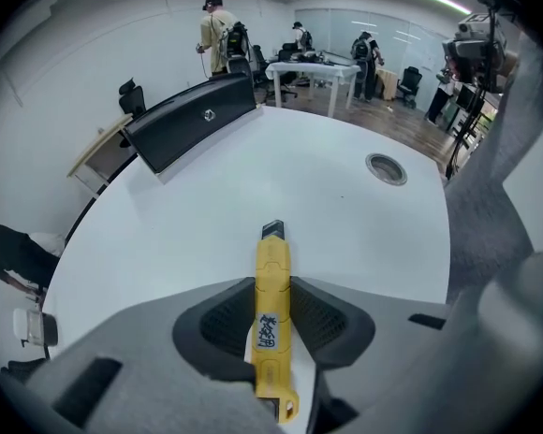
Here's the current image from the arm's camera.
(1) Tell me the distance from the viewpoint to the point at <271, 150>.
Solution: 19 cm
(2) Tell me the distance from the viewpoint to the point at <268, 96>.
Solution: 221 cm
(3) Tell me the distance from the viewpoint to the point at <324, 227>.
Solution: 13 cm
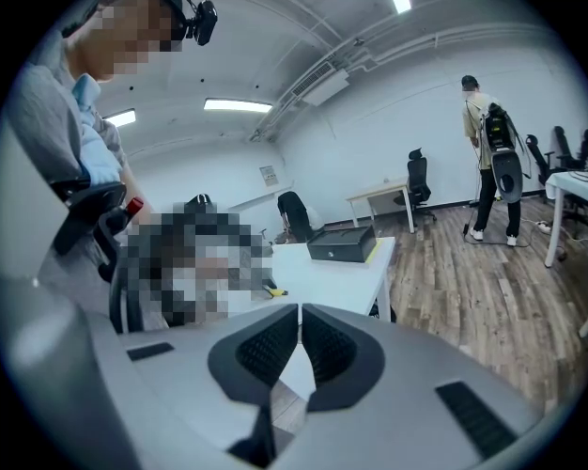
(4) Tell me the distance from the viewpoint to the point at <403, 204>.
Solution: 196 cm
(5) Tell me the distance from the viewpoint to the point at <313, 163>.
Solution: 324 cm
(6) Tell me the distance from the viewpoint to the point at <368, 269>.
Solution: 41 cm
